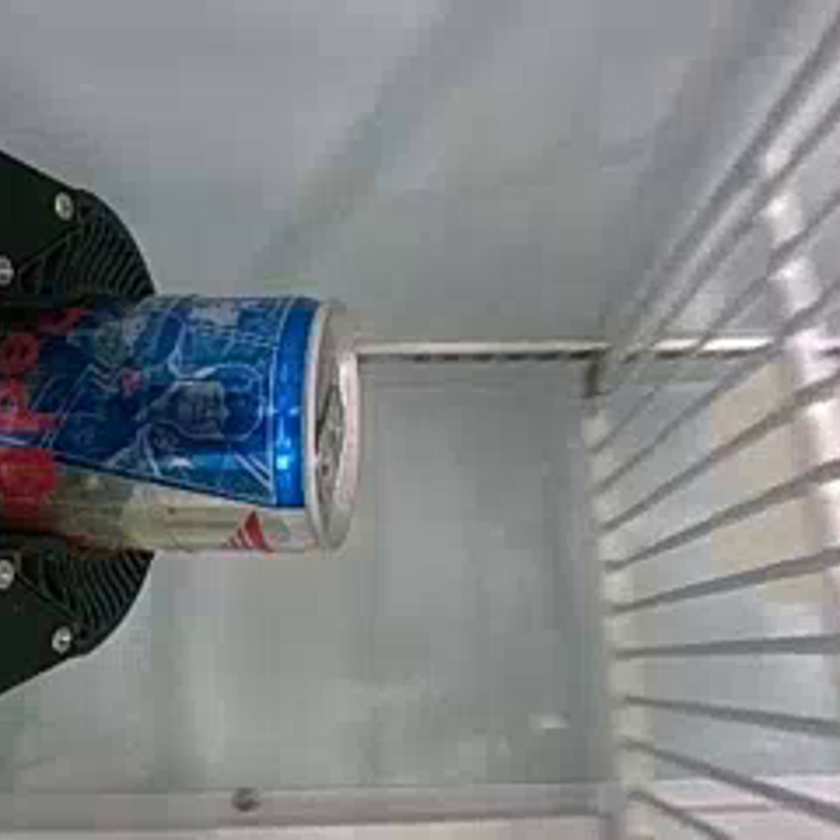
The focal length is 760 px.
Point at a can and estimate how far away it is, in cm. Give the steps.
Pixel: (138, 425)
Edge pixels: (63, 313), (63, 533)
Apparent span = 533 − 313 = 220 px
Physical span ≈ 4.3 cm
Distance from the camera = focal length × physical span ÷ apparent span = 760 × 4.3 ÷ 220 = 14.9 cm
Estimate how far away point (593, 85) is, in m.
0.181
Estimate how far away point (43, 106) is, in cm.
18.3
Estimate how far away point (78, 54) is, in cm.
16.7
